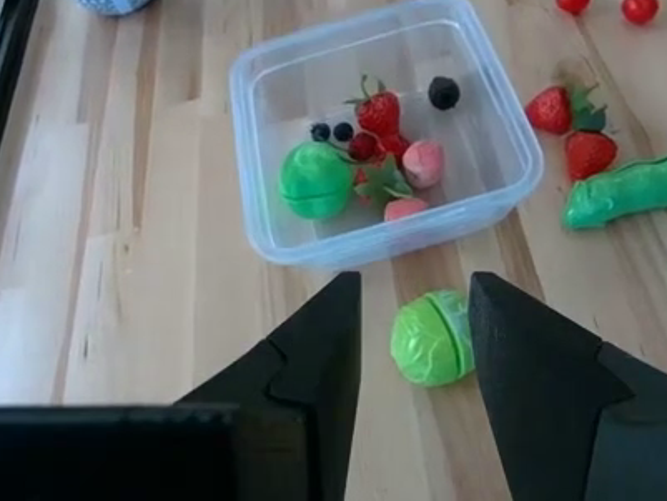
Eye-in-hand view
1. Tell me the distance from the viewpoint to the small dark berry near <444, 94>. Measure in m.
0.389 metres.
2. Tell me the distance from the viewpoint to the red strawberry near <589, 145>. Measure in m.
0.341 metres.
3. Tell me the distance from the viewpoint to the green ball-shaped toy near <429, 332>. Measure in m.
0.291 metres.
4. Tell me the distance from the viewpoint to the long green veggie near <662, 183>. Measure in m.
0.324 metres.
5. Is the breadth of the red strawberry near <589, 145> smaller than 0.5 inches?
No.
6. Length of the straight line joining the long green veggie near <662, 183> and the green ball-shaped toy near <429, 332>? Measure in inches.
6.6 inches.
